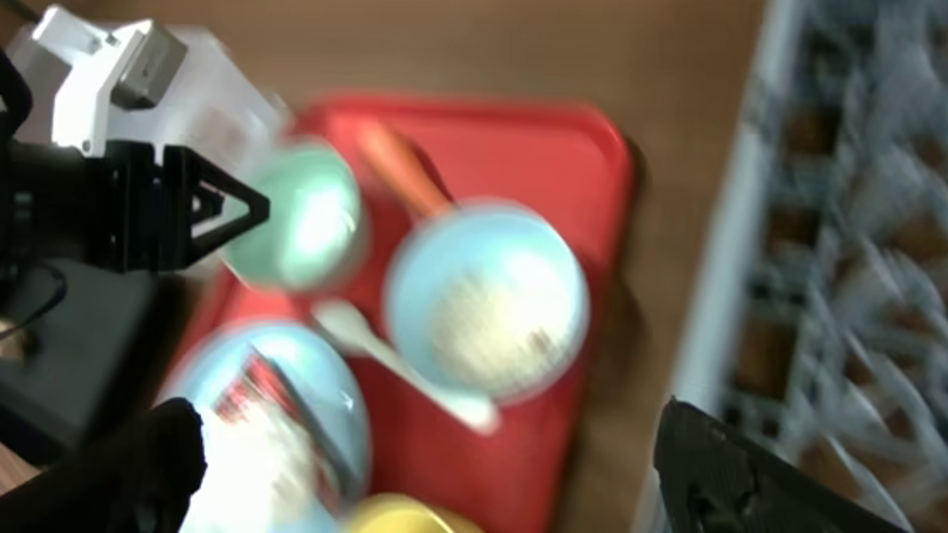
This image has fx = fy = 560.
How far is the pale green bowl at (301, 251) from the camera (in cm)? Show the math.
Real size: about 11.3 cm
Edges: (280, 288), (331, 149)
Apparent size = sqrt((331 - 280)^2 + (288 - 149)^2) = 148 px
Distance from the camera = focal length * real size / apparent size = 560 * 11.3 / 148 = 42.8 cm
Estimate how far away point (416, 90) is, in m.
0.488
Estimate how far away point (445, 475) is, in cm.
34.3
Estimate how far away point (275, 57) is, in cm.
58.4
